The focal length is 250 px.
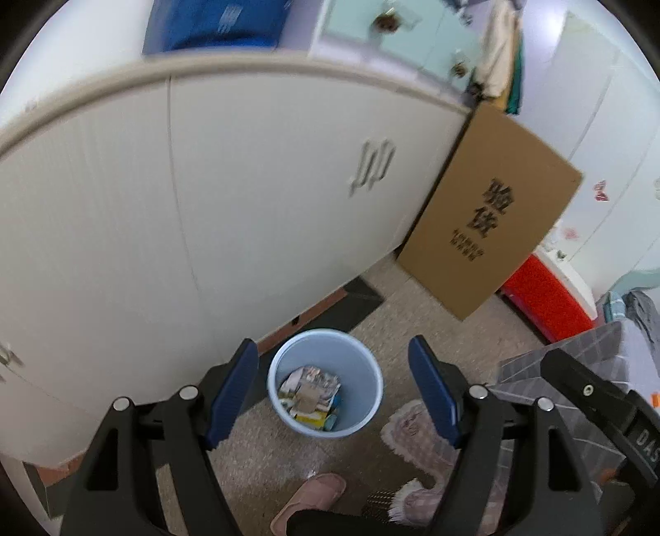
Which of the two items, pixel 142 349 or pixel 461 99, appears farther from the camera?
pixel 461 99

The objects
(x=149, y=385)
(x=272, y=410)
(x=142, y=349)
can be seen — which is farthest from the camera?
(x=272, y=410)

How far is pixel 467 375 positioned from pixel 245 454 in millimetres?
872

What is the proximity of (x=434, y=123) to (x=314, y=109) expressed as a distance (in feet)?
1.42

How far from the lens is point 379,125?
16.35 inches

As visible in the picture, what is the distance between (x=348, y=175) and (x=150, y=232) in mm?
365

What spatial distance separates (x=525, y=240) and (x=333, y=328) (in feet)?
2.56

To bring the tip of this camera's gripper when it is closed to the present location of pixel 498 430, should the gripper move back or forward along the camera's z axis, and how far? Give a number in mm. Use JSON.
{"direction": "back", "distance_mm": 79}

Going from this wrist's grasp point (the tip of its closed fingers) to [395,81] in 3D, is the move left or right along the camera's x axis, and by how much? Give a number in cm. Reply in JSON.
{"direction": "right", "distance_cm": 11.3}

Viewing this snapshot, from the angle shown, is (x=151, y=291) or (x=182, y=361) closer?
(x=151, y=291)

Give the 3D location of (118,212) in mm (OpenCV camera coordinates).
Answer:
(-224, -67, 189)

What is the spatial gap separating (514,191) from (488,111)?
0.938ft

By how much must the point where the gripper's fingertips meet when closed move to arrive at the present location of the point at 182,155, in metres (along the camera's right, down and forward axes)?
(-0.157, -0.162, 0.079)

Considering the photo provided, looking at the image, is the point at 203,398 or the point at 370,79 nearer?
the point at 203,398

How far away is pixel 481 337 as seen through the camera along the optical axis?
1021 mm

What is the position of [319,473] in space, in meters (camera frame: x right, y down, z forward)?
(-0.037, 0.566, 0.568)

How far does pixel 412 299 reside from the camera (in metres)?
1.07

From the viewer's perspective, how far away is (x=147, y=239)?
24.1 centimetres

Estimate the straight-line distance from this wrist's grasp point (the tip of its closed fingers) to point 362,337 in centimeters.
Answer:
79.1

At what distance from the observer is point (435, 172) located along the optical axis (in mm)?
825

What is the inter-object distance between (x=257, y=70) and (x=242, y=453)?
824mm

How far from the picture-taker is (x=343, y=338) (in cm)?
57.2

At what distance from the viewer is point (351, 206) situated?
0.56 meters

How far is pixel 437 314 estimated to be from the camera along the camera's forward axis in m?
1.05

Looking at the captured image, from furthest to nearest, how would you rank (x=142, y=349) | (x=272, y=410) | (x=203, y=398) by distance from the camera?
(x=272, y=410) → (x=142, y=349) → (x=203, y=398)

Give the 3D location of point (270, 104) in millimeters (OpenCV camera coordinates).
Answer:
(-72, -201, 240)

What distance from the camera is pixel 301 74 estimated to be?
23.3 cm
